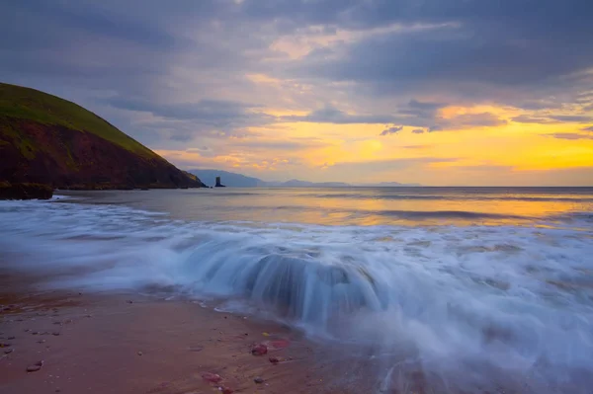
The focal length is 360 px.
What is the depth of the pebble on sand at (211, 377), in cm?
316.4
